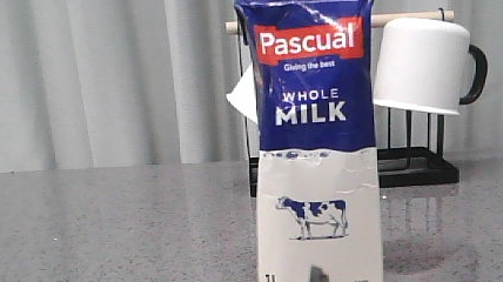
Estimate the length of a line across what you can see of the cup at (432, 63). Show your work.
Physical size: about 8.6 cm
Opposite edges: (425, 110), (440, 21)
Size in pixels = sqrt((440 - 425)^2 + (110 - 21)^2) = 90 px
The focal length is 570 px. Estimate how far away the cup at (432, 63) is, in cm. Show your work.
Distance = focal length * physical size / size in pixels = 570 * 8.6 / 90 = 54.5 cm
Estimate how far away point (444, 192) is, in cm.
60.5
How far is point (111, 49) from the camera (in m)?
0.746
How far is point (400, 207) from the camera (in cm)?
56.4
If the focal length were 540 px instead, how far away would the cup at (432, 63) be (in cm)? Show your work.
Distance = focal length * physical size / size in pixels = 540 * 8.6 / 90 = 51.6 cm
